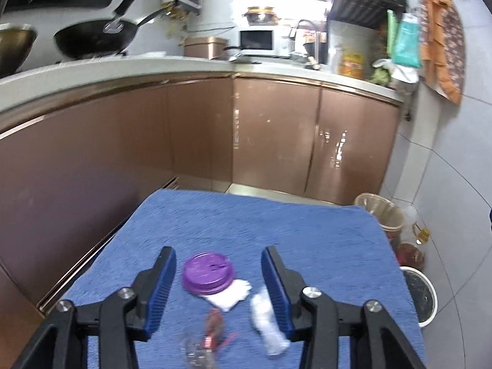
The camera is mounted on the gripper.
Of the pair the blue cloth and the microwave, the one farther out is the microwave.
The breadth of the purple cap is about 7.8cm.
